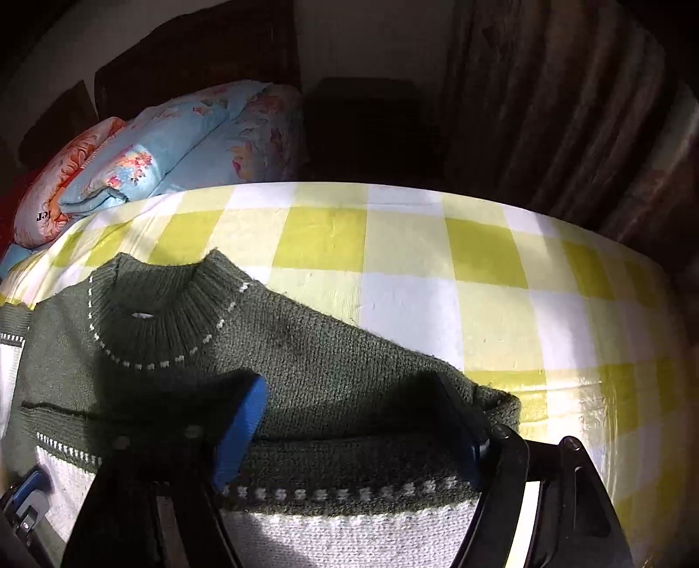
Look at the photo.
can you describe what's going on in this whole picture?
a dark green and white knit garment is spread out on a yellow and white checked surface, with the gripper's black fingers over it. behind it is a dim room with floral bedding, a dark headboard and brown curtains.
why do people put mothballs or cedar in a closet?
to keep moths from eating holes in the clothes.
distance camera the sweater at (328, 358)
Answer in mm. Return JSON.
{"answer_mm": 116}
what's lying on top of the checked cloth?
a green and white sweater
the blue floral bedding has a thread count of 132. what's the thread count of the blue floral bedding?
132
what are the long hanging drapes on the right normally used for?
covering a window
